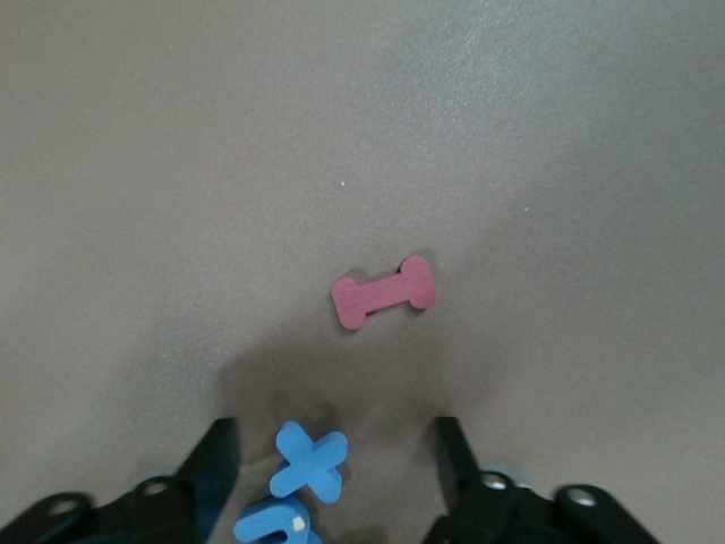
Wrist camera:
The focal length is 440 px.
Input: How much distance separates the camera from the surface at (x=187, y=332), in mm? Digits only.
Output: 153
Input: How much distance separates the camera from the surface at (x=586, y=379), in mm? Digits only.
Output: 148
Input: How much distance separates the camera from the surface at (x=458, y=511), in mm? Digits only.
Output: 94
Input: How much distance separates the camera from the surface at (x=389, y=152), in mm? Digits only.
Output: 145
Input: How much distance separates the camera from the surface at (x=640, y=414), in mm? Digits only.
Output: 148
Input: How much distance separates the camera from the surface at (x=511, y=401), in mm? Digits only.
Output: 150
